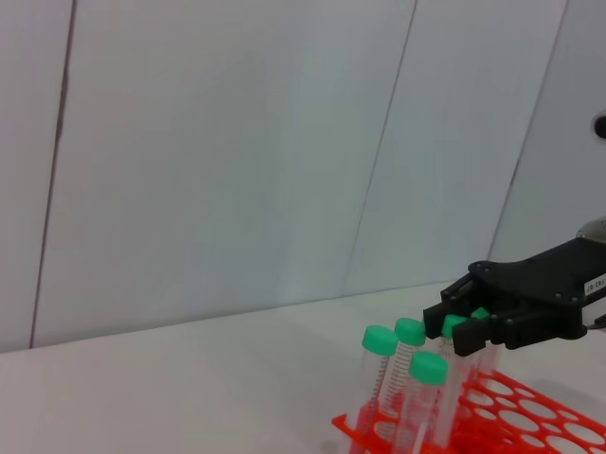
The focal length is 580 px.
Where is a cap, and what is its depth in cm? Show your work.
Location: (428, 368)
Edge pixels: (410, 363), (446, 372)
Span in pixels = √((446 - 410)² + (372 - 363)²) = 37 px
Actual span ≈ 2.0 cm
Distance from the camera = focal length × actual span / span in pixels = 580 × 2.0 / 37 = 31.4 cm
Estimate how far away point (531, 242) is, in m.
0.959
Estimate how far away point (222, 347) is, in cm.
54.5
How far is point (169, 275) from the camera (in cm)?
55.7
